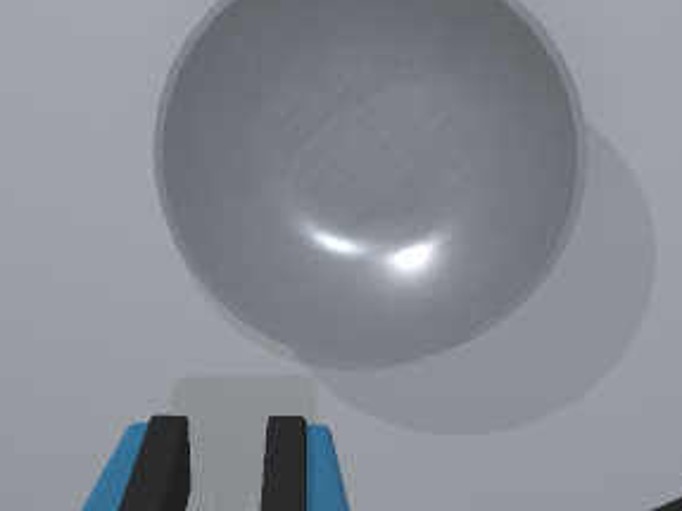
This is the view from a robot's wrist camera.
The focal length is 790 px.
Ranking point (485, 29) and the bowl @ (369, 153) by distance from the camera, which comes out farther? The bowl @ (369, 153).
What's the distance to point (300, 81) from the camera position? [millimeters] 285 mm.
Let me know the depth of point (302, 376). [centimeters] 33.6 cm.
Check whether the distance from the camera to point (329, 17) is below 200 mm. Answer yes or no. No.
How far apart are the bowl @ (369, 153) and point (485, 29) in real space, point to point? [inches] 2.5 in.
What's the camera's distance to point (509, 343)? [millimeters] 321 mm.
